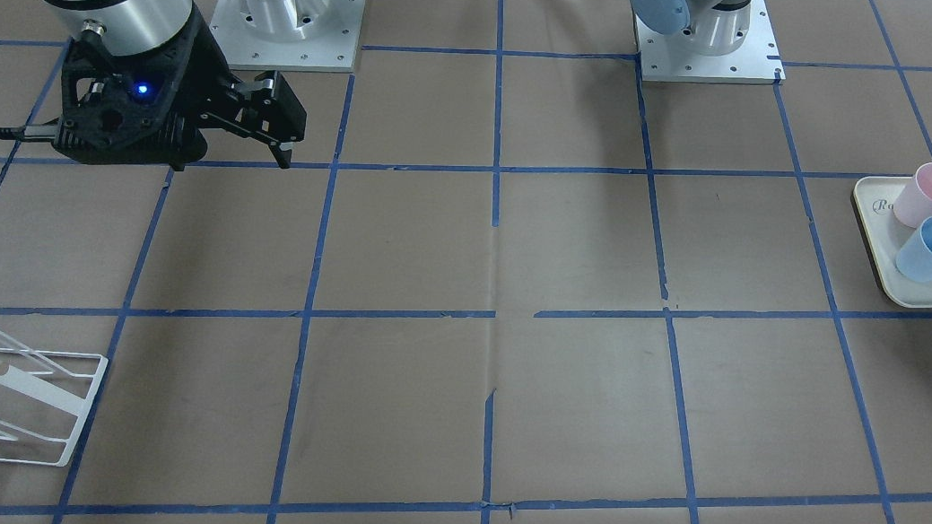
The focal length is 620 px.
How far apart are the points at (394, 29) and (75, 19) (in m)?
0.78
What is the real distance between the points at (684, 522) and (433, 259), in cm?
46.8
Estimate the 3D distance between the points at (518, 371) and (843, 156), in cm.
63.1
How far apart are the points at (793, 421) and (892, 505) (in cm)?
14.1
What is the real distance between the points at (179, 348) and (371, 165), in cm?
35.9
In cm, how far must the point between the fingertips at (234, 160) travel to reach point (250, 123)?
7.8
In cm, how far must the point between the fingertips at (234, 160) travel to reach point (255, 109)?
9.3
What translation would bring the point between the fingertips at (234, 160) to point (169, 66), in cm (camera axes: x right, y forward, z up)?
4.0, -16.4, 4.3
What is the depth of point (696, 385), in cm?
81.4
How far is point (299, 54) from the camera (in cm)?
105.1
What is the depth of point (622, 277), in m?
0.89
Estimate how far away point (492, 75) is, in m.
1.06
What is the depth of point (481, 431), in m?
0.77
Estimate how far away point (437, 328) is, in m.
0.84
